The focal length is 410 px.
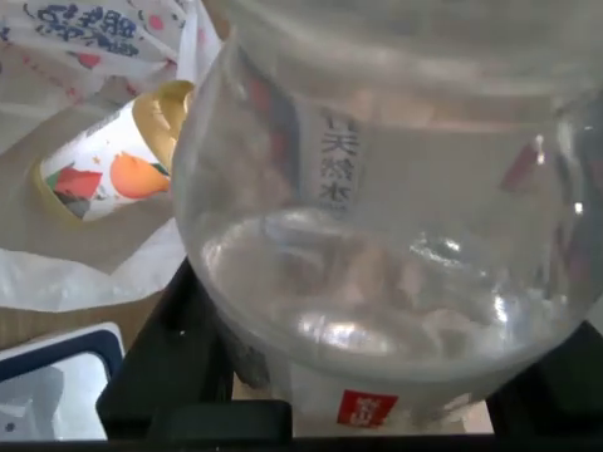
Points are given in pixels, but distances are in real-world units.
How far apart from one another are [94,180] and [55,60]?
4.97 inches

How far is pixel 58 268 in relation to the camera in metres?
0.248

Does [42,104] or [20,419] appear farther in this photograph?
[42,104]

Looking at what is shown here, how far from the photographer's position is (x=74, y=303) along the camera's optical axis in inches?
9.82

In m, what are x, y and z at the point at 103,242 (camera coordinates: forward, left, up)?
(0.326, 0.156, -0.013)

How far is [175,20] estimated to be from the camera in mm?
358

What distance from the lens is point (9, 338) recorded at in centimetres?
27.0

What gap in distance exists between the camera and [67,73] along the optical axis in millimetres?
346

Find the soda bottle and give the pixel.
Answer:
(397, 251)

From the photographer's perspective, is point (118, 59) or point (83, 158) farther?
point (118, 59)

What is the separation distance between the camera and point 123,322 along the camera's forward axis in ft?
1.122

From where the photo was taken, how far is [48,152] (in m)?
0.325

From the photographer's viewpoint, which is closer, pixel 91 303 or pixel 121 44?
pixel 91 303

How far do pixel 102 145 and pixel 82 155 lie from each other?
0.022 meters

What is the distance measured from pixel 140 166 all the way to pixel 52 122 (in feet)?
0.400

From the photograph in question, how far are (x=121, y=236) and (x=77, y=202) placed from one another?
42 millimetres

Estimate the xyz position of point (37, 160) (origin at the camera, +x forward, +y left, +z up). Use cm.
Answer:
(31.6, 20.3, 5.1)

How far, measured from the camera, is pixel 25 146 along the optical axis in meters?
0.312
